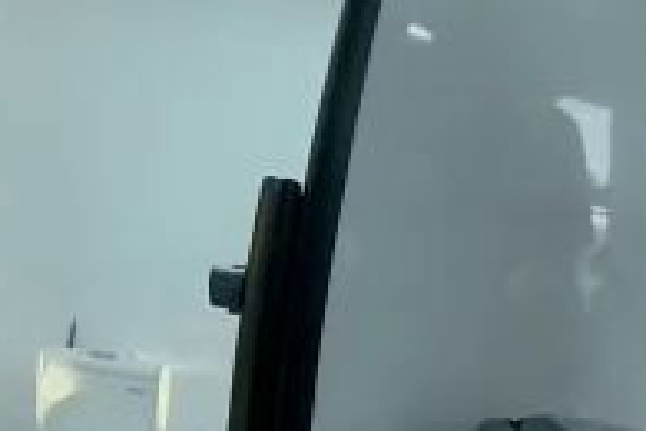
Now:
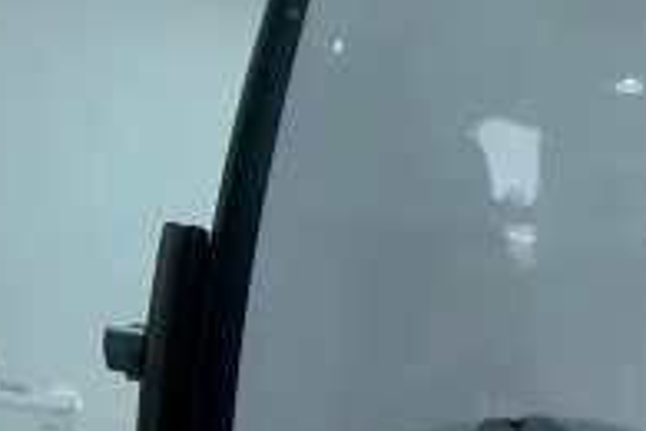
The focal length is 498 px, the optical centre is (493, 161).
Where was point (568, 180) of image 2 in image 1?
[642, 160]
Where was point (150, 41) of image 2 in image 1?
[227, 35]
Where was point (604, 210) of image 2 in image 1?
out of view
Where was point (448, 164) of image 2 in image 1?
[532, 141]
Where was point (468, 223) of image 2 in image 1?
[553, 201]
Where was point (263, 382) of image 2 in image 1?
[350, 346]
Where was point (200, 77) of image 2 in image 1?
[276, 69]
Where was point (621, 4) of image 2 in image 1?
out of view
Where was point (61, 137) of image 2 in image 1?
[145, 129]
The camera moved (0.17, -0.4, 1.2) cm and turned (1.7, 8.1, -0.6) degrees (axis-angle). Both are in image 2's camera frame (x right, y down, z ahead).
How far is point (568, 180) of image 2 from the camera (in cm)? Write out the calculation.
Same point in image 1: (642, 160)
Lens distortion: small
With the camera's turn undone = (642, 160) rotated by (-1.7, -8.1, 0.6) degrees = (568, 176)
Disparity in y = 176 - 180 = -4 px, too small to triangulate
Estimated depth ~ 32.2 cm
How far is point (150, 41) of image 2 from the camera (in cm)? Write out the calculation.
Same point in image 1: (227, 35)
Lens distortion: too large to triangulate
Estimated depth ~ 175.5 cm
